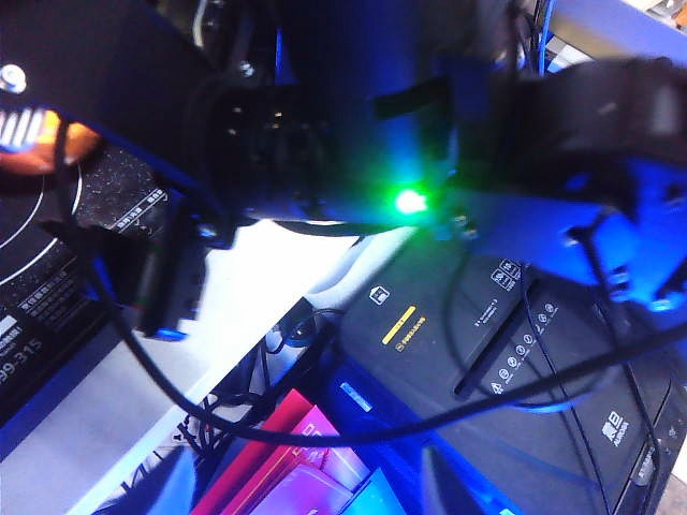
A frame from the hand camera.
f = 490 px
How far is it from the spot at [6, 43] over to the spot at [74, 214]? Report lengths in centimetres. Tell me briefly.
Close to 18.6 centimeters.

The spot at [74, 214] closer than the spot at [515, 292]? Reply YES or NO.
YES

Measure the spot at [345, 344] to the spot at [628, 496], straight line. Report lengths in centimetres. Tell me briefly.
Estimated: 38.6 centimeters.

The spot at [6, 43] or the spot at [628, 496], farther from camera? Tell me briefly.
Probably the spot at [628, 496].

What's the depth to the spot at [216, 147]? Report lengths in centimetres. Tell me briefly.
That's 19.4 centimeters.

